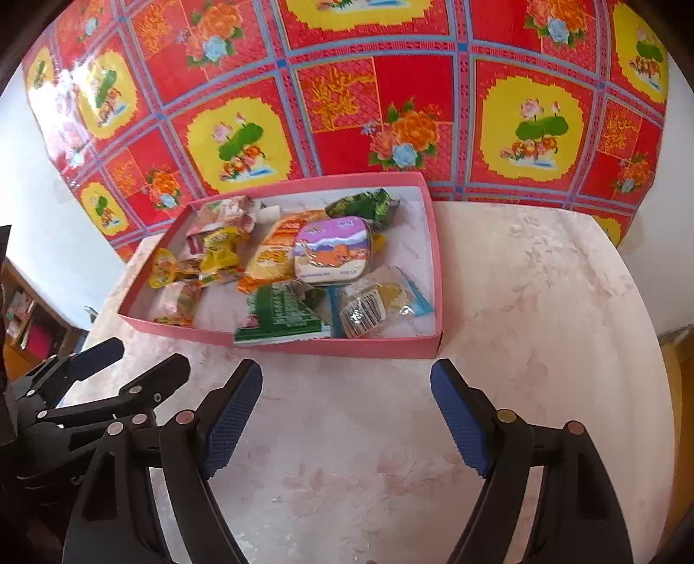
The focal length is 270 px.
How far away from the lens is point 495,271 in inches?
7.17

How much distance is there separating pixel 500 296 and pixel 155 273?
0.314 metres

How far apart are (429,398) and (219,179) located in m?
0.290

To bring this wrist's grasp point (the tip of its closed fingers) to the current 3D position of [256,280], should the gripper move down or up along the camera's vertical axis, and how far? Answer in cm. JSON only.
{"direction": "up", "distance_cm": 4.5}

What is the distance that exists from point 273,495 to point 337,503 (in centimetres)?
3.7

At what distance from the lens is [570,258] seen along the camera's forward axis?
0.560ft

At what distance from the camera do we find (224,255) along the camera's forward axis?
0.200 meters

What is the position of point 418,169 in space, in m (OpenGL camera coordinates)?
(0.067, 0.116, -0.230)

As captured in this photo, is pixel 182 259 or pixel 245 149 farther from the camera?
pixel 182 259

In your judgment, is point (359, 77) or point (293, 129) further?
point (293, 129)

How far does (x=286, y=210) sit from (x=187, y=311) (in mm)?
145

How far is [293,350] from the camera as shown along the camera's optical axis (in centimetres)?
16.4

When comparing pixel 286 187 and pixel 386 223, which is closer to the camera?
pixel 386 223

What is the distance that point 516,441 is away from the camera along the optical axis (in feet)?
0.185

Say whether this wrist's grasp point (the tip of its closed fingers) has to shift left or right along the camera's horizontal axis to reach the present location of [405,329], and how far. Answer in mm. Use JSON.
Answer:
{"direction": "right", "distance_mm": 35}

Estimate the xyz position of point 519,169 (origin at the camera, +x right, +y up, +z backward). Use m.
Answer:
(0.169, 0.120, -0.203)

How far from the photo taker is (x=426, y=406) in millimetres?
136

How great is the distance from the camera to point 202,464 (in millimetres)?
53

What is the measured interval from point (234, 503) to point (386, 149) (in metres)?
0.297

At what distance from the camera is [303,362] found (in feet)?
0.540

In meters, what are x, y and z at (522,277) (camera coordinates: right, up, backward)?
(0.133, 0.011, -0.173)

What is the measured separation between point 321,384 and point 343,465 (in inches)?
2.04

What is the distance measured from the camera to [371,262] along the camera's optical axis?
0.190 metres

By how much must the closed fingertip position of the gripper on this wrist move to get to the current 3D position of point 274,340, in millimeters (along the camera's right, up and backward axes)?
(-41, 10, -11)

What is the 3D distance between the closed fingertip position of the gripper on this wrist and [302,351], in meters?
0.045

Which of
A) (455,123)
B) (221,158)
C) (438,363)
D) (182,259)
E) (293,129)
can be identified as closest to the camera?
(438,363)

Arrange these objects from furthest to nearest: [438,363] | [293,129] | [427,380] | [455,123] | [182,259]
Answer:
[182,259]
[293,129]
[455,123]
[427,380]
[438,363]
